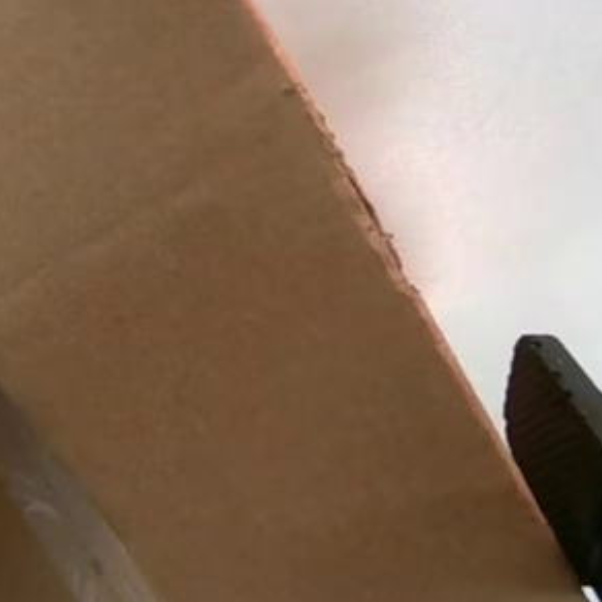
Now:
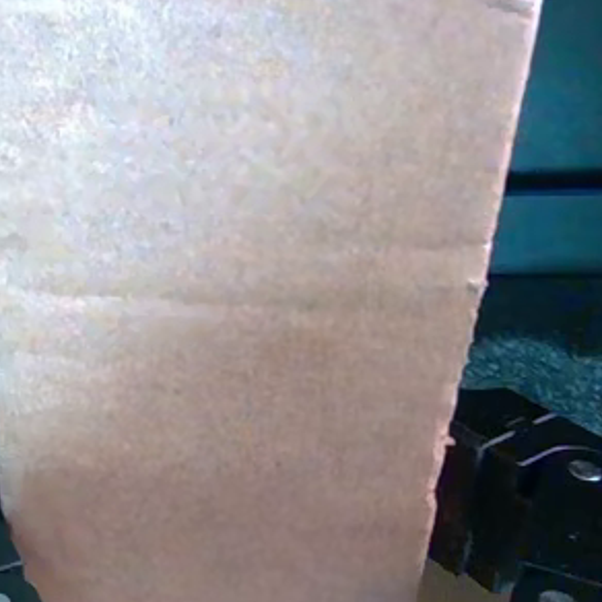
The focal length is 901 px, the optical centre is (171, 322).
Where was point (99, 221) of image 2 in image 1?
moved
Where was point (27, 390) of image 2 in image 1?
moved
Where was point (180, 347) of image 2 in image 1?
moved
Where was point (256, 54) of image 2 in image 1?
moved
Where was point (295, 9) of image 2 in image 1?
moved
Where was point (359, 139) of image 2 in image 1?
moved
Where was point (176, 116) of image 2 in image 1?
moved
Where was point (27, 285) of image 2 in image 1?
moved
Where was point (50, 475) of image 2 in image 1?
moved
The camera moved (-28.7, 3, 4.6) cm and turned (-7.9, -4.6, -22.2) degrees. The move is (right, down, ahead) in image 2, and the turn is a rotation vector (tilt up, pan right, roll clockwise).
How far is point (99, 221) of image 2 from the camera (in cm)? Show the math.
Same point in image 1: it moved, so can't triangulate
Estimated depth ≈ 9.8 cm
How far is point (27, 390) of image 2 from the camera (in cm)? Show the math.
Same point in image 1: it moved, so can't triangulate
Estimated depth ≈ 10.8 cm
